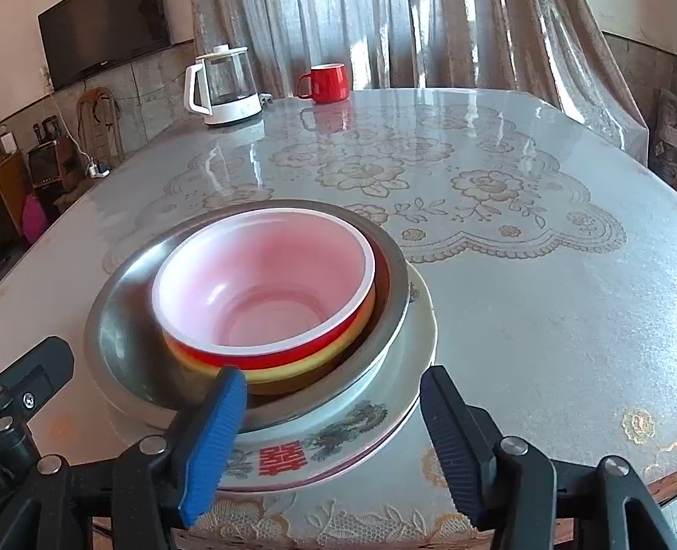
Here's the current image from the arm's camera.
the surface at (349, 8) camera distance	153.3 cm
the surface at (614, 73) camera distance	135.0 cm
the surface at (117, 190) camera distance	53.5 cm
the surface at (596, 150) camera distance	49.1 cm
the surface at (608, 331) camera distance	21.8 cm
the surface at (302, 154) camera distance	53.3 cm
